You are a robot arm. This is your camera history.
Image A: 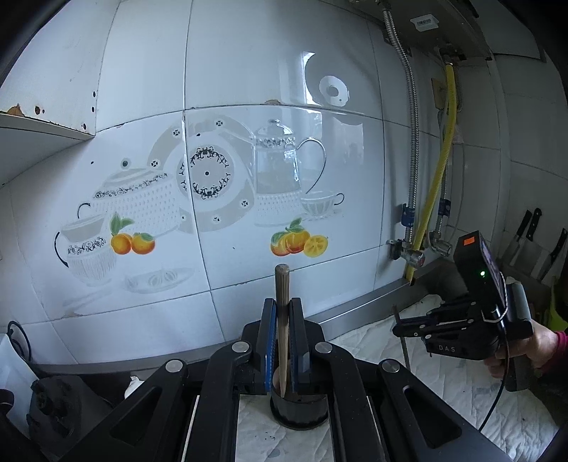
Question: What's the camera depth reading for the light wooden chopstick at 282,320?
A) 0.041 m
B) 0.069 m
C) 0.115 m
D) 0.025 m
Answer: C) 0.115 m

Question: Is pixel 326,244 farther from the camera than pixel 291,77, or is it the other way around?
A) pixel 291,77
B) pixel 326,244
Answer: B) pixel 326,244

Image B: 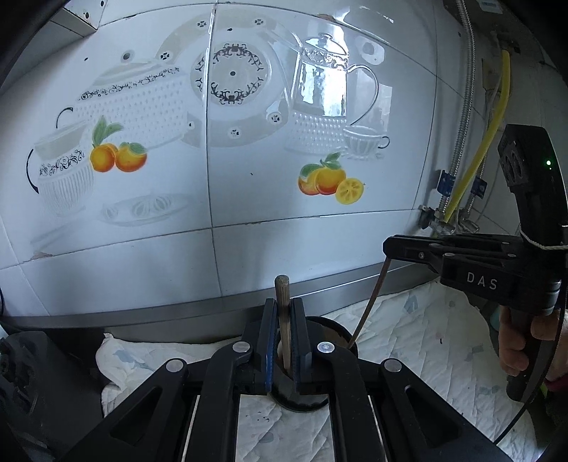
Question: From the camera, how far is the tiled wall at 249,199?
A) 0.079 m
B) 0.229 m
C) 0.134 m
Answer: B) 0.229 m

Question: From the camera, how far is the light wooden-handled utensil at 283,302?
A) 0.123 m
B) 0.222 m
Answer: A) 0.123 m

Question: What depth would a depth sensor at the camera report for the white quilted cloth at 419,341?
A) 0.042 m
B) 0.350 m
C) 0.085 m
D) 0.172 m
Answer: B) 0.350 m

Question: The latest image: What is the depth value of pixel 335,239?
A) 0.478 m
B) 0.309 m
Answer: B) 0.309 m

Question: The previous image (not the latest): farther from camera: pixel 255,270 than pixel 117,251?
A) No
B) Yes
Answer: B) Yes

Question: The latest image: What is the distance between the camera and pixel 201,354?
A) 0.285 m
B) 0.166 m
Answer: A) 0.285 m

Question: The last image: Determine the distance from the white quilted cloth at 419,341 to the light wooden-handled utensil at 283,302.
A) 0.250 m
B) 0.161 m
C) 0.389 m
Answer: C) 0.389 m

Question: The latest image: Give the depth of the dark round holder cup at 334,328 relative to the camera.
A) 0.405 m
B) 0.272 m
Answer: B) 0.272 m

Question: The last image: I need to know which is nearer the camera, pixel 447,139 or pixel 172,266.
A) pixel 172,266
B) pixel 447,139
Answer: A) pixel 172,266

